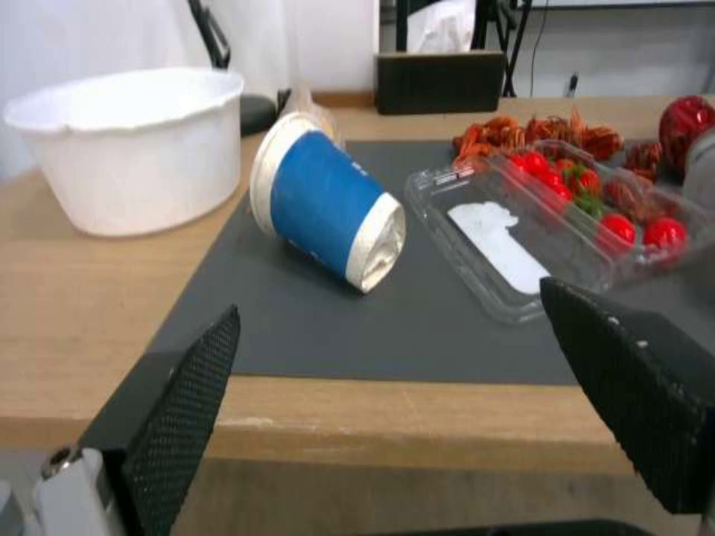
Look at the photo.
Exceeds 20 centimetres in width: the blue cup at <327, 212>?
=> no
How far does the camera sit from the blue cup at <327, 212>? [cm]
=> 27.5 centimetres
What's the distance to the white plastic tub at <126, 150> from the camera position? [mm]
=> 318 millimetres
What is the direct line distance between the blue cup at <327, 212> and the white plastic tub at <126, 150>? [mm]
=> 192 millimetres
